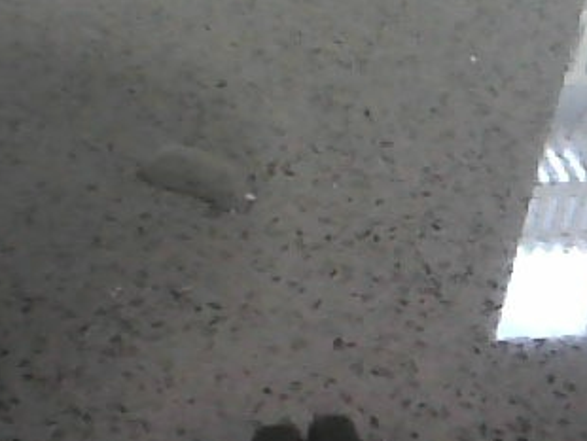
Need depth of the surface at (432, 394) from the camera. Roughly 174 millimeters
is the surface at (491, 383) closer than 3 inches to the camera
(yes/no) No
